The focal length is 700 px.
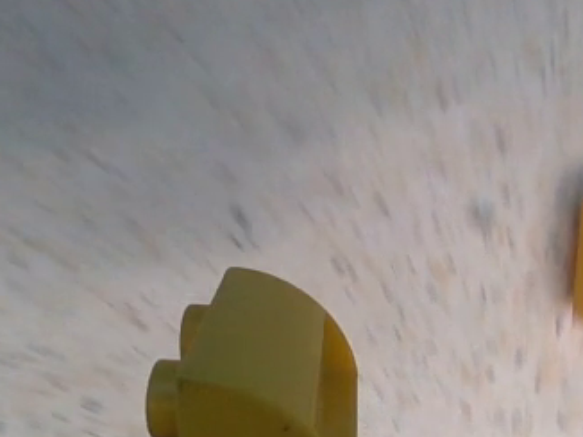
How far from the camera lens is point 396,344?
7.52 inches

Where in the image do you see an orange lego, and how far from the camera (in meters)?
[261, 414], 0.074 meters

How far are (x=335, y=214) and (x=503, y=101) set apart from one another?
5.2cm

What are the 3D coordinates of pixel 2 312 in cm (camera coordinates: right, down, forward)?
(-8.3, 2.7, 19.4)

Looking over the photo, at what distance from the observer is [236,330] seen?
84mm

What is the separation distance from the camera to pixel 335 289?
190mm

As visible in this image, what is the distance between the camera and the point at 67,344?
0.636ft

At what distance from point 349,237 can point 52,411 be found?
9.9 cm

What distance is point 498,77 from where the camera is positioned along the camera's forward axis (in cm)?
18.6

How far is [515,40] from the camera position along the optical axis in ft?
0.61

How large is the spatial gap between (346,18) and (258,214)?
0.184 ft

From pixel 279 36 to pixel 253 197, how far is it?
4.3cm

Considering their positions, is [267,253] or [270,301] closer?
[270,301]

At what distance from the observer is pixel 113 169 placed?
19.0 centimetres

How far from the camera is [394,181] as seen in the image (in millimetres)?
188

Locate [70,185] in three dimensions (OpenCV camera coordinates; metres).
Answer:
(-0.061, -0.009, 0.191)
